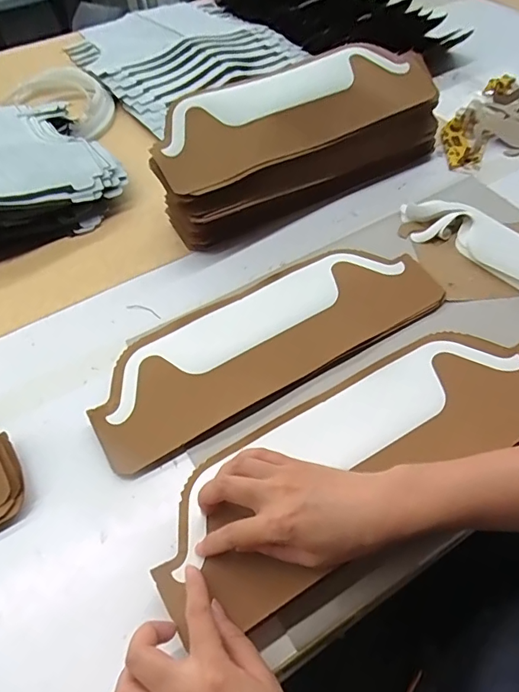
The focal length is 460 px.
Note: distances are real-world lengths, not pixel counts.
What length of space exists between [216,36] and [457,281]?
0.686 m

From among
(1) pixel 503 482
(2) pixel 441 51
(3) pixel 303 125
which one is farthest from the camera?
(2) pixel 441 51

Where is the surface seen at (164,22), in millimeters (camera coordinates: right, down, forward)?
(-189, -644, 930)

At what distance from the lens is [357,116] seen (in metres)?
0.628

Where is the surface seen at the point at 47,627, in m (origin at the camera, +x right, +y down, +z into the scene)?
(-0.171, 0.227, 0.372)

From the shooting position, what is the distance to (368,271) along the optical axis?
0.561 meters

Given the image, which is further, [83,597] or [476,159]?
[476,159]

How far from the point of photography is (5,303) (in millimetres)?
578

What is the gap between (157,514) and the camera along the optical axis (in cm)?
42.6

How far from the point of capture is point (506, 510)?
34.4 centimetres

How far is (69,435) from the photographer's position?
0.475m

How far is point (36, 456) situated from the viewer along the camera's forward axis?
458 mm

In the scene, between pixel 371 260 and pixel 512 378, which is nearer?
pixel 512 378

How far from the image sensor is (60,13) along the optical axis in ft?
6.400

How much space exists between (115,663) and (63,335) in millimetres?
342

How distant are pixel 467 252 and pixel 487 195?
0.117 m

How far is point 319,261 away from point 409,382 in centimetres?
19.4

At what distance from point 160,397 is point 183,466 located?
0.257 feet

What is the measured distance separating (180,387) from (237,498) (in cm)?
16.7

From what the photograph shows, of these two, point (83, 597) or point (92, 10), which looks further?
point (92, 10)

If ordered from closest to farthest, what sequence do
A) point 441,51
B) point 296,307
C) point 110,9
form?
point 296,307 → point 441,51 → point 110,9

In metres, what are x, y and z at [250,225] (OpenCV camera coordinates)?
(-0.013, -0.161, 0.621)

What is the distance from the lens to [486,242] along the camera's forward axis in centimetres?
58.8
